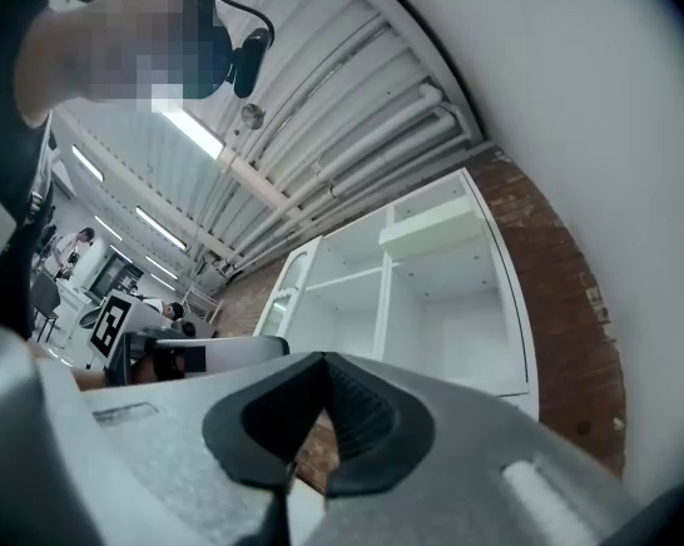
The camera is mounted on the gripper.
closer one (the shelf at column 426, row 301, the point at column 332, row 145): The shelf at column 426, row 301.
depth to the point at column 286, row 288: 95 cm.
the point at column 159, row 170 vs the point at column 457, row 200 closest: The point at column 457, row 200.
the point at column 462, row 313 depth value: 57 cm.
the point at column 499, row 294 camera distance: 51 cm.
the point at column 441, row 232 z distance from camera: 43 cm.
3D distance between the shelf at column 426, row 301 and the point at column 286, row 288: 66 cm.
